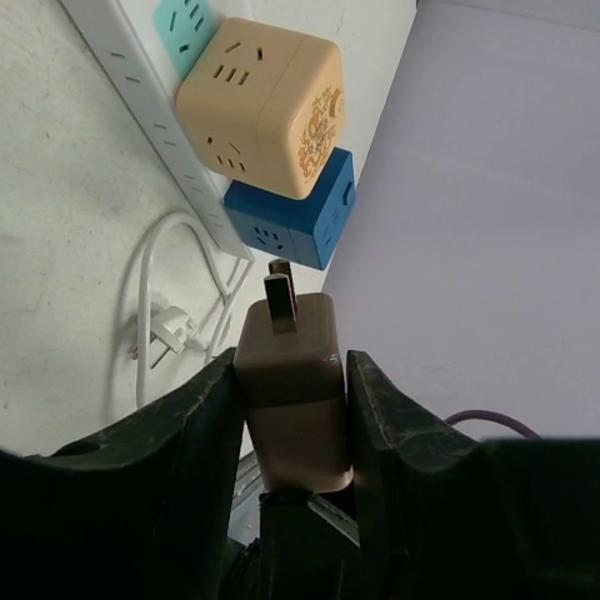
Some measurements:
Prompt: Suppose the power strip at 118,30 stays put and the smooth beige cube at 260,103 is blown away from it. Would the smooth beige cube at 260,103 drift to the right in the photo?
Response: yes

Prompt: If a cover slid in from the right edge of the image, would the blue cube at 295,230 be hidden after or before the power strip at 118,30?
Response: before

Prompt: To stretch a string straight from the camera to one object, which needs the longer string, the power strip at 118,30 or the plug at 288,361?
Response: the power strip

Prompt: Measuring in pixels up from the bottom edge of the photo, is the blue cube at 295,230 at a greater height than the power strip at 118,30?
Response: no

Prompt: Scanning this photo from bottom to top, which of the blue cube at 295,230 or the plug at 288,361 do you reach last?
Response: the blue cube

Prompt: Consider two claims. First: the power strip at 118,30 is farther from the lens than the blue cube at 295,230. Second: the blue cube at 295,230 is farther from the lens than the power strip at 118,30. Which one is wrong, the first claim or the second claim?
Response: the first claim

